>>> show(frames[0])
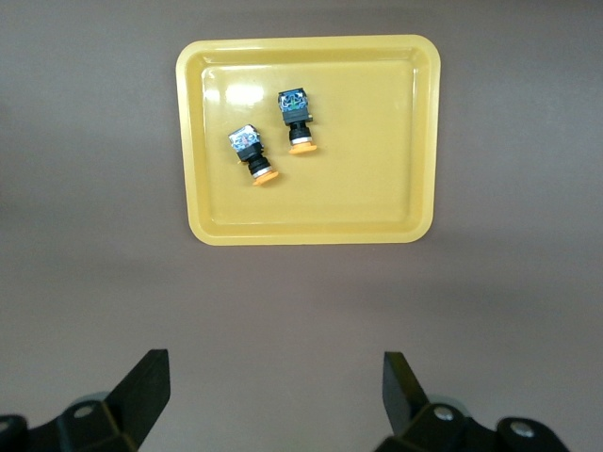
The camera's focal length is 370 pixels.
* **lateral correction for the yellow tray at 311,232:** Right.
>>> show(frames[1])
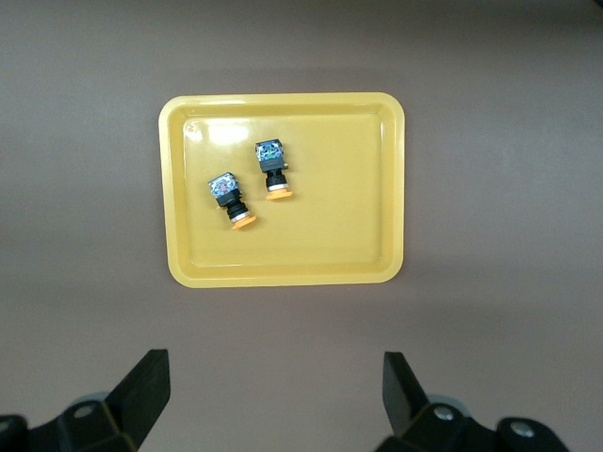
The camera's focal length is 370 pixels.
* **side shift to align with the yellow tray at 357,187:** Right 3.6 inches.
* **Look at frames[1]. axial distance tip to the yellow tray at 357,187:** 14.9 inches.
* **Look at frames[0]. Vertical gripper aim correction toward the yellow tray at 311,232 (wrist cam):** Up.
